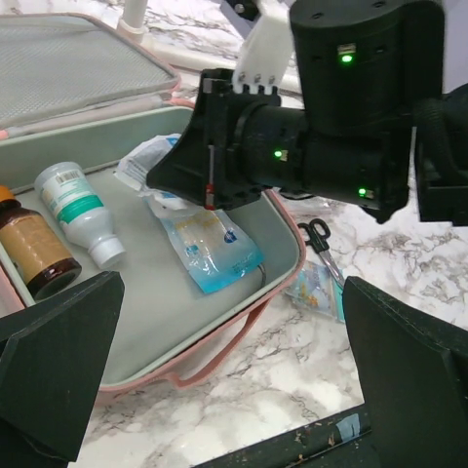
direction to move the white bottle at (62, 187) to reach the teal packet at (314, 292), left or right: right
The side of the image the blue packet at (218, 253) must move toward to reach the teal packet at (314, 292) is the right.
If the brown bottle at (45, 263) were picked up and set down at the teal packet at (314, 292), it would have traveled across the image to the right.
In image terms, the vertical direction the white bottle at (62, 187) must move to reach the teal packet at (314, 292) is down.
